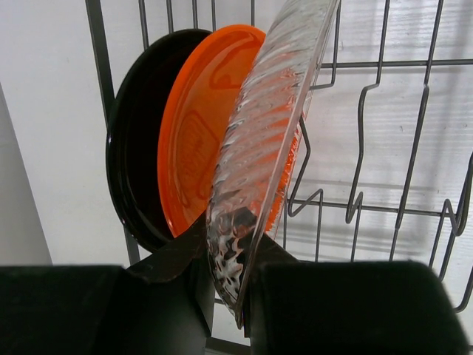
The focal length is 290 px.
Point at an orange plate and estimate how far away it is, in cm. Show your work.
Position in the image: (212, 74)
Endpoints: (165, 216), (230, 26)
Size in pixels = √((230 - 165)² + (216 - 26)²) = 201 px
Physical size ≈ 10.3 cm
Depth = focal length · physical size / size in pixels = 290 · 10.3 / 201 = 14.9 cm
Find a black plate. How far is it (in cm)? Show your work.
Position in the image: (137, 111)
Endpoints: (130, 233), (166, 35)
Size in pixels = √((166 - 130)² + (233 - 35)²) = 201 px
Physical size ≈ 10.7 cm
Depth = focal length · physical size / size in pixels = 290 · 10.7 / 201 = 15.4 cm
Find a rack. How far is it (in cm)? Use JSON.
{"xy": [353, 207], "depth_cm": 25.6}
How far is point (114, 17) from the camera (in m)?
0.263
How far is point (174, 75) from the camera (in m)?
0.157
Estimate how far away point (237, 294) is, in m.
0.091
